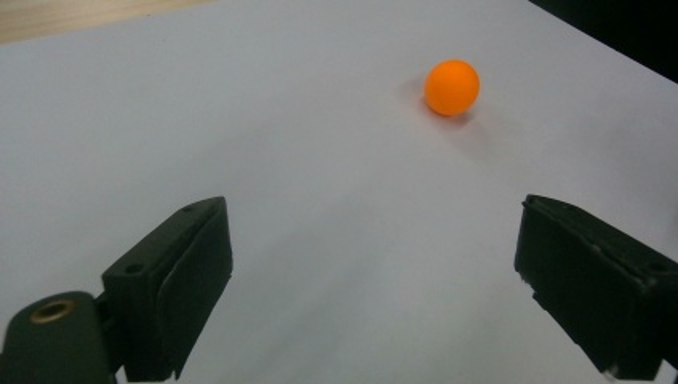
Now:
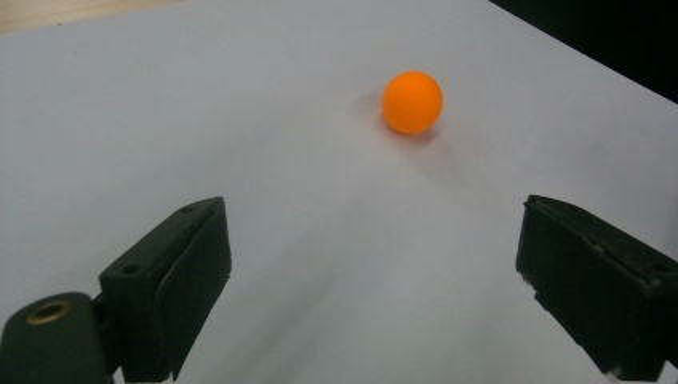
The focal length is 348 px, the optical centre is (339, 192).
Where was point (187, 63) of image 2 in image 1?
[254, 50]
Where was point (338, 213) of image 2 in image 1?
[387, 180]
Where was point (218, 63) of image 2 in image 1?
[279, 50]
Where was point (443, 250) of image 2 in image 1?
[476, 214]
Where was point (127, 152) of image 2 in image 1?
[212, 124]
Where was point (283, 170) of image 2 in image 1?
[340, 143]
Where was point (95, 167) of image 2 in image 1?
[189, 134]
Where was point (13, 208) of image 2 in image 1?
[132, 164]
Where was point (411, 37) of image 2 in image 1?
[449, 29]
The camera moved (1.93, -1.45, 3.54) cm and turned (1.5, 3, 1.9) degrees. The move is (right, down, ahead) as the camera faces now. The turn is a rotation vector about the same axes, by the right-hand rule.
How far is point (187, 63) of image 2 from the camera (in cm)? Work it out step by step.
Match in image 1: (254, 50)
Lens distortion: small
Corrected for the turn = (254, 50) rotated by (-1.5, -3, -1.9) degrees = (231, 62)
Shift in x = 231 - 187 = 44 px
Pixels from centre = 231 - 339 = -108 px
Depth = (focal length * move right - pixels from centre * move ahead) / shift = (348 * 1.93 - (-108) * 3.54) / 44 = (671.64 - (-382.32)) / 44 = 1053.96 / 44 = 24.0 cm
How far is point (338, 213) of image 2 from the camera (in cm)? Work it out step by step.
Match in image 1: (387, 180)
Lens distortion: small
Corrected for the turn = (387, 180) rotated by (-1.5, -3, -1.9) degrees = (368, 188)
Shift in x = 368 - 338 = 30 px
Pixels from centre = 368 - 339 = 29 px
Depth = (focal length * move right - pixels from centre * move ahead) / shift = (348 * 1.93 - 29 * 3.54) / 30 = (671.64 - 102.66) / 30 = 568.98 / 30 = 19.0 cm
